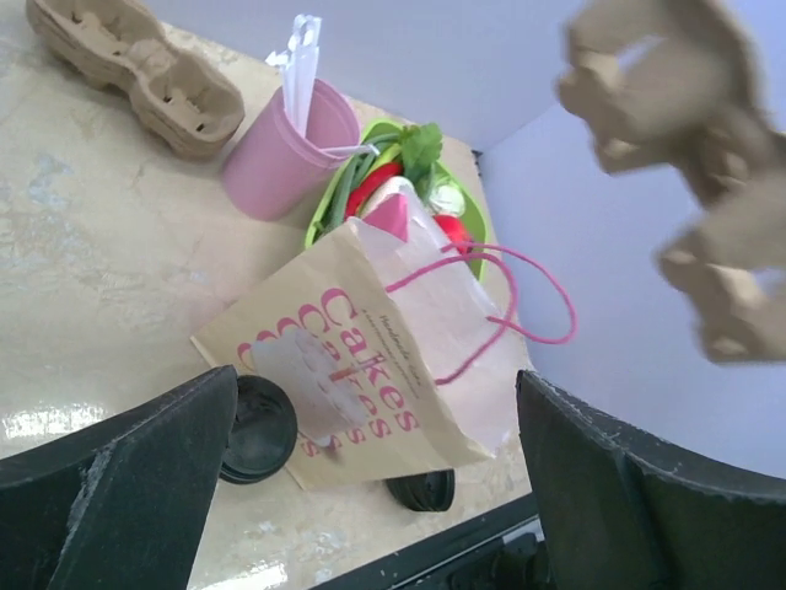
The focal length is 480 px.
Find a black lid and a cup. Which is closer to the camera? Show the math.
Black lid: at (263, 436), depth ~ 40.2 cm
Cup: at (276, 166), depth ~ 53.2 cm
Comparison: 40.2 < 53.2
Closer to the camera: black lid
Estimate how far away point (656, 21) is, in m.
0.193
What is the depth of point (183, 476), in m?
0.110
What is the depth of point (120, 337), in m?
0.461
